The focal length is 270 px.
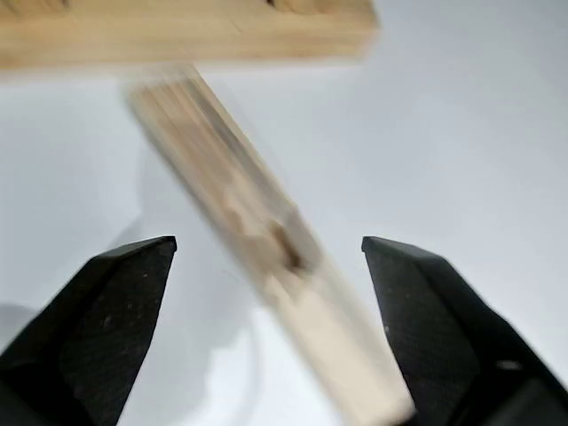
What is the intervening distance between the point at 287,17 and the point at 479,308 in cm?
19.9

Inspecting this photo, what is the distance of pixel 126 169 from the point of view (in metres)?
0.14

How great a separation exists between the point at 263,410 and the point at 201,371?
3.5 centimetres

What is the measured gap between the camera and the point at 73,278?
0.218 ft

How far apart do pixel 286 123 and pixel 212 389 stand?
150 millimetres

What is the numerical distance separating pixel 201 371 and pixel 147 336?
0.05 meters

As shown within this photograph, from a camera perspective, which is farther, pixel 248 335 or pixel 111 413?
pixel 248 335

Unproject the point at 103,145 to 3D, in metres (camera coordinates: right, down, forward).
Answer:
(-0.089, -0.042, 0.139)

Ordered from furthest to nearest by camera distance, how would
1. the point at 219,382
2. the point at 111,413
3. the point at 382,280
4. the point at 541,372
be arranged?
1. the point at 219,382
2. the point at 382,280
3. the point at 111,413
4. the point at 541,372

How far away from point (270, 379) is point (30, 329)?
0.10 metres

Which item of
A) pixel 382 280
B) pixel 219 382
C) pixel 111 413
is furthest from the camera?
pixel 219 382

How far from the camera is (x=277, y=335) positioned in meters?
0.14

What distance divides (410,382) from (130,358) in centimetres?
7.7

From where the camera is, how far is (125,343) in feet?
0.23

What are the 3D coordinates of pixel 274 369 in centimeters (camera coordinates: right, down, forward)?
(-0.2, 7.0, 13.4)

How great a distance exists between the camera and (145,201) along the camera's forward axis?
0.449 ft

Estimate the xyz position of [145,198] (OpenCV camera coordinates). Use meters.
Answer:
(-0.067, -0.015, 0.137)

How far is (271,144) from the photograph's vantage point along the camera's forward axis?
16.1 centimetres

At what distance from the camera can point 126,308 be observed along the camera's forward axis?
0.233ft

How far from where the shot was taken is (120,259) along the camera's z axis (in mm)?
73

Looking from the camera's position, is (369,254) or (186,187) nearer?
(369,254)

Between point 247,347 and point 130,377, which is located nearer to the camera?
point 130,377

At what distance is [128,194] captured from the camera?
0.446 ft
